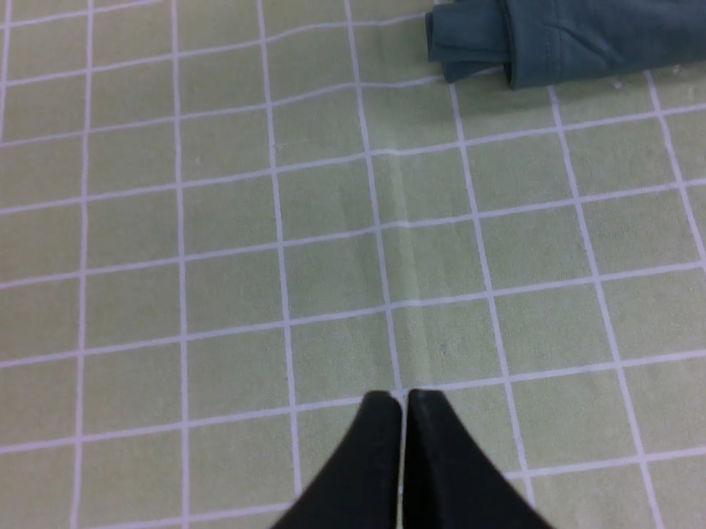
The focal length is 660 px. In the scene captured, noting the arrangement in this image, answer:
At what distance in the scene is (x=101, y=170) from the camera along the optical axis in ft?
1.113

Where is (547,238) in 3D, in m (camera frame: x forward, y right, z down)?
(0.299, 0.089, -0.012)

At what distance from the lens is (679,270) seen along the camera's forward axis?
28.7 cm

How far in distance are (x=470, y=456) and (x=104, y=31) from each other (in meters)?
0.351

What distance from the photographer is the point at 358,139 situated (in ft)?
1.075

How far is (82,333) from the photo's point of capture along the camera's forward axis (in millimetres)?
311

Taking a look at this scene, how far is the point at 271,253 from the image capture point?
313mm

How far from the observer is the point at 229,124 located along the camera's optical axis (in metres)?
0.340

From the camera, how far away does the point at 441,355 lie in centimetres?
28.7

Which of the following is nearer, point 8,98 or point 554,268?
point 554,268

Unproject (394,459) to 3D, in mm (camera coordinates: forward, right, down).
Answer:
(90, 6, 27)

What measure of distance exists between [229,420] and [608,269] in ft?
0.588

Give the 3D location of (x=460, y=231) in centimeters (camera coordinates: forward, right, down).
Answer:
(30.5, 5.0, -1.5)

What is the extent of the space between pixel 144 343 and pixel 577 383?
19.2 centimetres

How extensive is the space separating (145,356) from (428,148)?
163 mm

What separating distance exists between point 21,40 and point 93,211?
0.385 feet

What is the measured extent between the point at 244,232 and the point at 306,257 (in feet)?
0.108

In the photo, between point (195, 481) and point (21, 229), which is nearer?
point (195, 481)

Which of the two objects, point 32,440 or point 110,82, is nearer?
point 32,440

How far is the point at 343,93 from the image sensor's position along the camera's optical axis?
338 mm

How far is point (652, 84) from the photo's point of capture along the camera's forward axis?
1.047 feet
